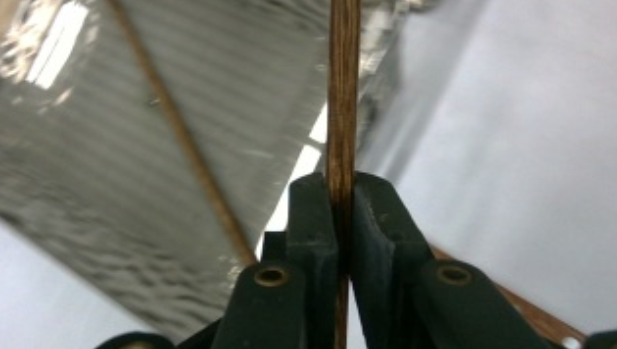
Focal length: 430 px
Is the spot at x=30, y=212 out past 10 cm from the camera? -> Yes.
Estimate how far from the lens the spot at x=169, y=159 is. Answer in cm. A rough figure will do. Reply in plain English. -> The distance from the camera to the spot at x=169, y=159 is 25 cm.
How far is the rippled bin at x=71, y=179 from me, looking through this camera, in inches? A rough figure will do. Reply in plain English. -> The rippled bin at x=71, y=179 appears at a camera distance of 10 in.
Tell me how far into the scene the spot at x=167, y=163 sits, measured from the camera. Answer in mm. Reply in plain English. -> The spot at x=167, y=163 appears at a camera distance of 250 mm.
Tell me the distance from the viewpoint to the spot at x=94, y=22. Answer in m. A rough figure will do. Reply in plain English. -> The spot at x=94, y=22 is at a depth of 0.28 m.
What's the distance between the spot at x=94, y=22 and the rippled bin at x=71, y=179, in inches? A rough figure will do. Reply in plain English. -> The distance of the spot at x=94, y=22 from the rippled bin at x=71, y=179 is about 4 in.
